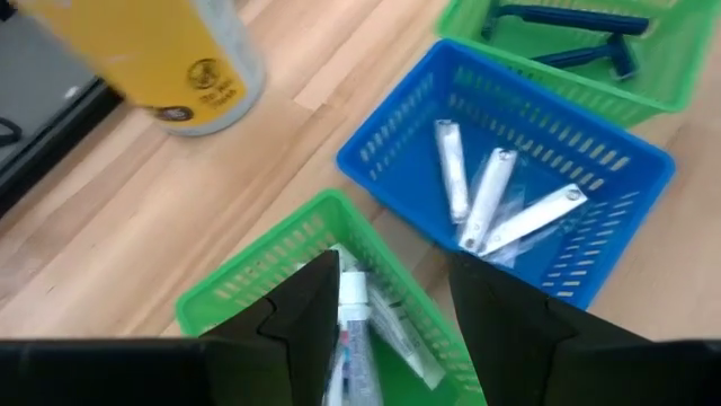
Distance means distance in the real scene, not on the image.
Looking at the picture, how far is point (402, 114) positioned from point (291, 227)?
10.5 cm

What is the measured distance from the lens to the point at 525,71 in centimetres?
23.1

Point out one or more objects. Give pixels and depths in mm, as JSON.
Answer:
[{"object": "blue tray", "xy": [507, 169], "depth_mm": 249}]

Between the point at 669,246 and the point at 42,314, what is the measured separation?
43.8 centimetres

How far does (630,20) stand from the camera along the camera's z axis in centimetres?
25.7

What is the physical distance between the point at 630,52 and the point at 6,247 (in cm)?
50.3

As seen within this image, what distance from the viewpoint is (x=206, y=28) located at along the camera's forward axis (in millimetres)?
230

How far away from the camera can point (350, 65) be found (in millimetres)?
308

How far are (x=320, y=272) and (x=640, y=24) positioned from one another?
0.302m

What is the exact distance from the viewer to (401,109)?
24.1 cm

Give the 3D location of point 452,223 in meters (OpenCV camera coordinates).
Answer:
(0.061, 0.012, 0.250)

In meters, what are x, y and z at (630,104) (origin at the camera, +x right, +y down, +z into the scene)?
(0.158, -0.060, 0.214)

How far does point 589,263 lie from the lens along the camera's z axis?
197 millimetres

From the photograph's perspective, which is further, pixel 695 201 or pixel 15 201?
pixel 15 201

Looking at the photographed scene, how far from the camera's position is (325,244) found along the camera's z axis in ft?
0.786

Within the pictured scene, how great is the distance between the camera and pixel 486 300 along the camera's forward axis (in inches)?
3.20
